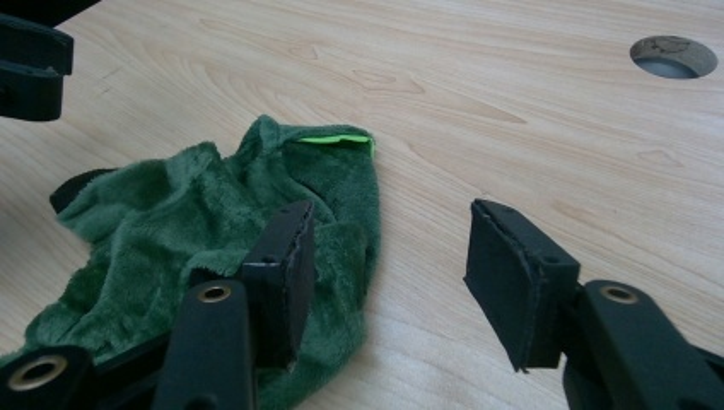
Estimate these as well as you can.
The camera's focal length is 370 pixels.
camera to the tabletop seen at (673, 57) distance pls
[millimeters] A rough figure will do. about 251 mm
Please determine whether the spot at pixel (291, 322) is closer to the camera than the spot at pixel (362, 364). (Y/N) Y
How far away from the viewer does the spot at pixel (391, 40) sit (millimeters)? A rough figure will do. about 305 mm
